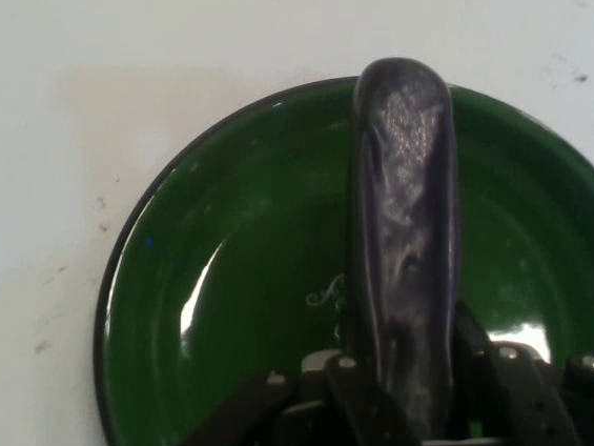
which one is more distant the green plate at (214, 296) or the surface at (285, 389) the green plate at (214, 296)
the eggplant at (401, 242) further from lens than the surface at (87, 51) no
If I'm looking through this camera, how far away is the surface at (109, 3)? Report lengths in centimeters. 36 cm
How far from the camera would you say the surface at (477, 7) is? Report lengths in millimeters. 343 mm
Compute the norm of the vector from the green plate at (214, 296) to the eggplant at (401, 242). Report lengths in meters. 0.13 m
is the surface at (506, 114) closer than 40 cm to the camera yes
